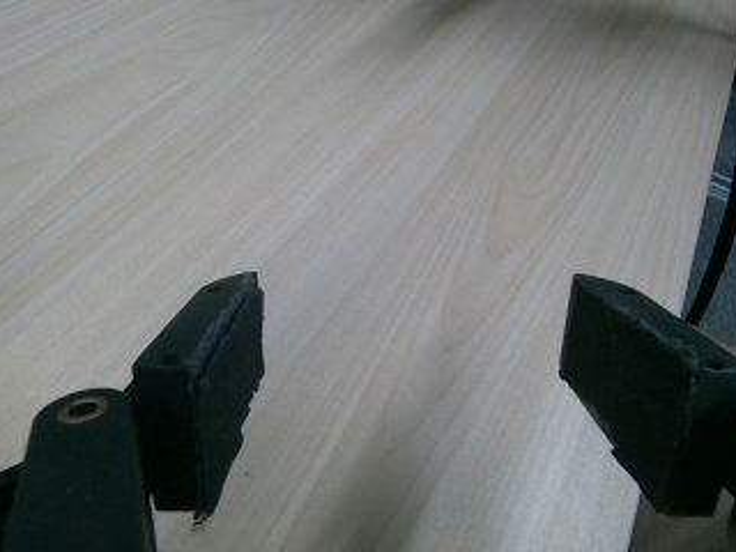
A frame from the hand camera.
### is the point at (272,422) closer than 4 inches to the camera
nope

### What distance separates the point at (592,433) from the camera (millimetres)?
147 millimetres

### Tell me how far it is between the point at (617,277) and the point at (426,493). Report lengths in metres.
0.108 metres

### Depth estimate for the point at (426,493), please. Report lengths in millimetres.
134 millimetres

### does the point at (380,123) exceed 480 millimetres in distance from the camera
nope

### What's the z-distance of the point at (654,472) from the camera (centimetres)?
7.4 centimetres

